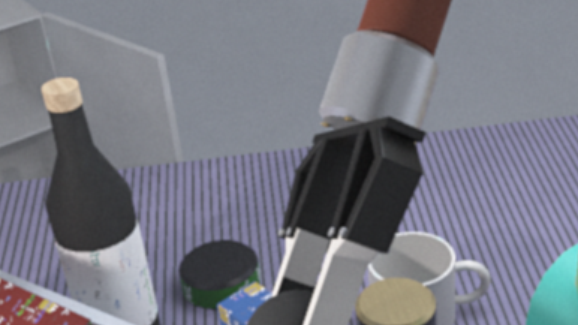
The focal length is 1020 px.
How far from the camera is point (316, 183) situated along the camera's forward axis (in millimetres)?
586

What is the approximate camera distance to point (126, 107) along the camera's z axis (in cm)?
185.9

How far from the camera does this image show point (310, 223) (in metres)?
0.585

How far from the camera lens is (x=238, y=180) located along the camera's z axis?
1309 mm

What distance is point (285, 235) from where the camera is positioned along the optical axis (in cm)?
59.7

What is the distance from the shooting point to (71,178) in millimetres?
935

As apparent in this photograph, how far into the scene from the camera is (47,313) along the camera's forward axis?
82.8 cm
